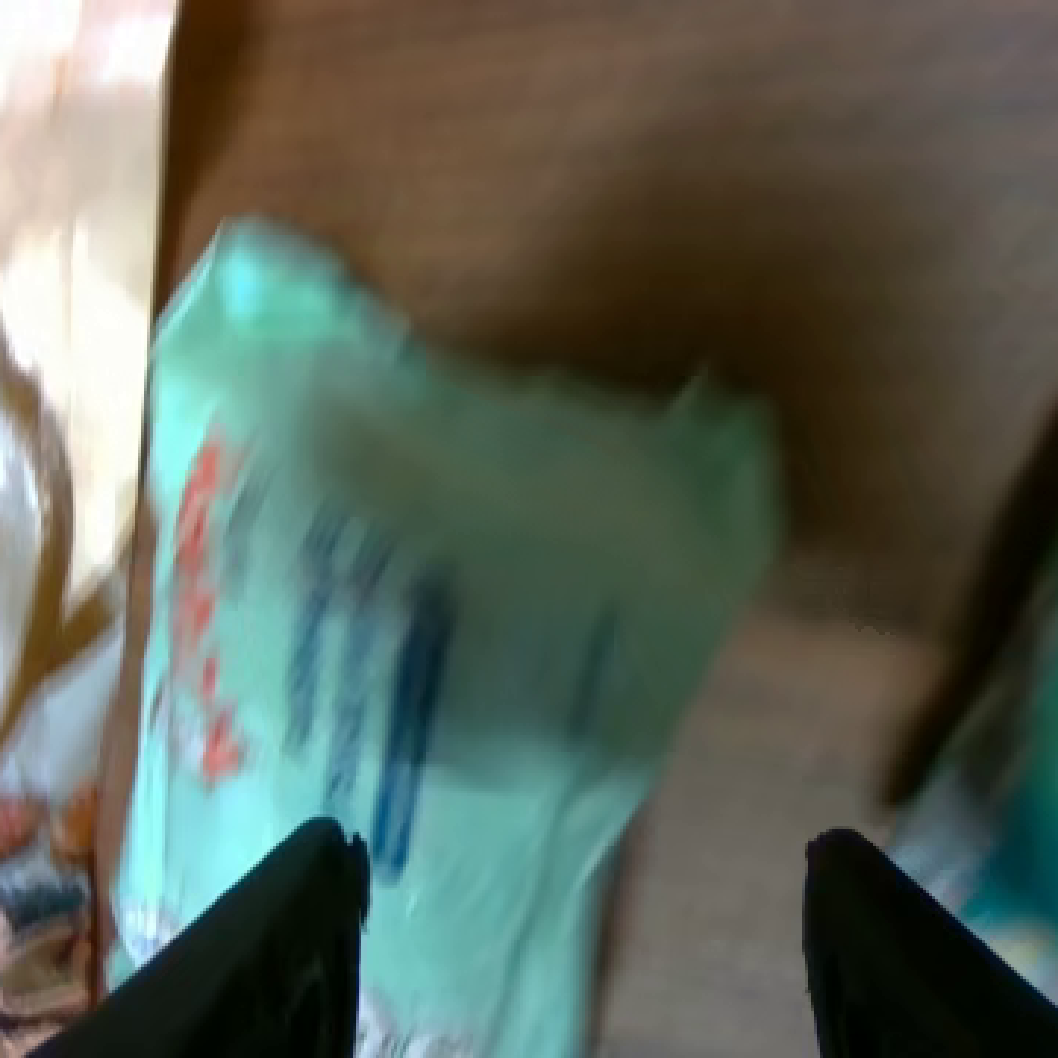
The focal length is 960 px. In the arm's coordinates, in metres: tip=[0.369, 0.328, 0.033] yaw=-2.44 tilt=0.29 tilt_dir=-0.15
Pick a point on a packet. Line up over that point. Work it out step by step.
Packet: at (468, 545)
Going straight down, the gripper lands at: (662, 716)
Offset right in the image: about -0.016 m
Offset up in the image: about 0.032 m
Image right, in the arm's axes = (cos(yaw), sin(yaw)) = (cos(-2.44), sin(-2.44)) = (-0.764, -0.645)
Image up, in the arm's axes = (-sin(yaw), cos(yaw)) = (0.645, -0.764)
Move = offset right * image right + offset up * image up = -0.016 * (-0.764, -0.645) + 0.032 * (0.645, -0.764) = (0.033, -0.014) m
New position = tip + move = (0.369, 0.328) + (0.033, -0.014) = (0.402, 0.314) m
Length of the move = sqrt(0.033^2 + (-0.014)^2) = 0.036 m
Already lined up (within 0.02 m)? 0.036 >= 0.02, so no
